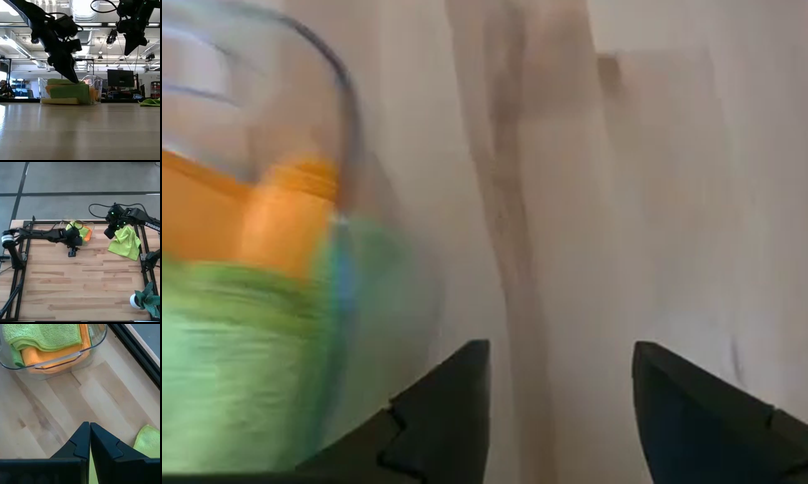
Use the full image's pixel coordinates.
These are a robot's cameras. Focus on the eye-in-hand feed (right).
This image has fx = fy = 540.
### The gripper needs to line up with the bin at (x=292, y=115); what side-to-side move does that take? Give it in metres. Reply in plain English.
For the bin at (x=292, y=115): 0.102 meters left.

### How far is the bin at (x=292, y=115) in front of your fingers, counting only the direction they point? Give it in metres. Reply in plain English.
0.134 meters along the approach axis.

